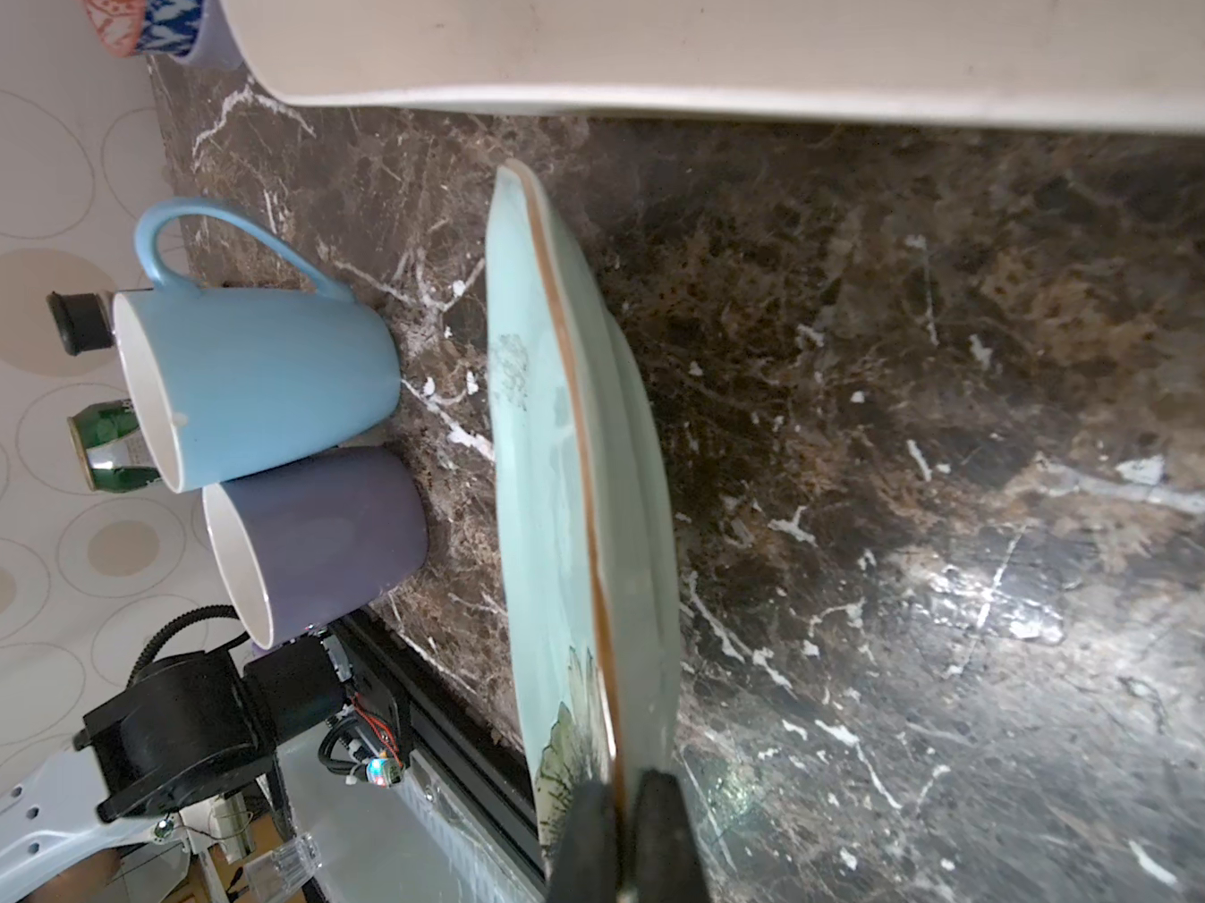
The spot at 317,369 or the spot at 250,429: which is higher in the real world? spot at 250,429
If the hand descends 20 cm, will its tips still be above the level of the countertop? Nope.
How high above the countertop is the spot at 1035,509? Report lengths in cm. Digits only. 0.0
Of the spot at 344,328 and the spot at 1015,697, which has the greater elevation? spot at 344,328
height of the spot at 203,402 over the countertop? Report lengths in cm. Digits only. 9.1
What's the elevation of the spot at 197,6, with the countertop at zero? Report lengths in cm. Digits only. 6.6
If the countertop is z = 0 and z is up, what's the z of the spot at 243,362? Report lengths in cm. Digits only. 7.3
